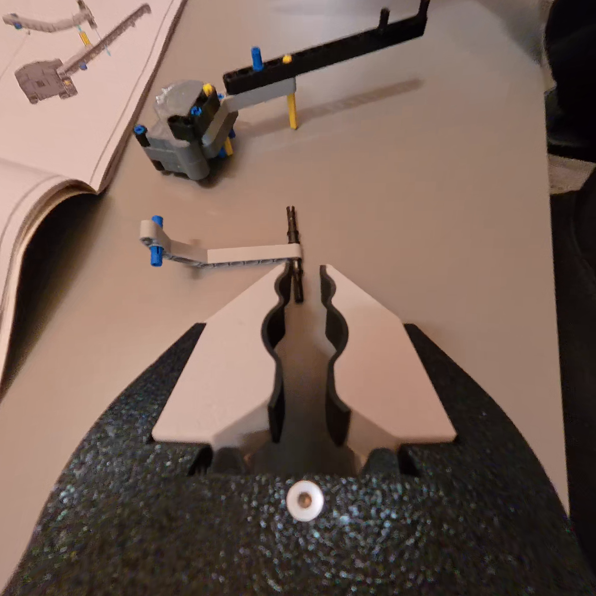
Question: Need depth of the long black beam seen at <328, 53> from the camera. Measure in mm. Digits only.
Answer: 159

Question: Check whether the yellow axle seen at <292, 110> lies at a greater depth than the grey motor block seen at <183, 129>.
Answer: yes

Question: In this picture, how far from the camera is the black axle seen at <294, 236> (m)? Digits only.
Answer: 0.165

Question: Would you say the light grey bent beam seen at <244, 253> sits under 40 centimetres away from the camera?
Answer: yes

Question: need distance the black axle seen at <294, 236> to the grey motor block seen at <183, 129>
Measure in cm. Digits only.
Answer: 7.3

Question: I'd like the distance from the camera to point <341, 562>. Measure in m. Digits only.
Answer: 0.043

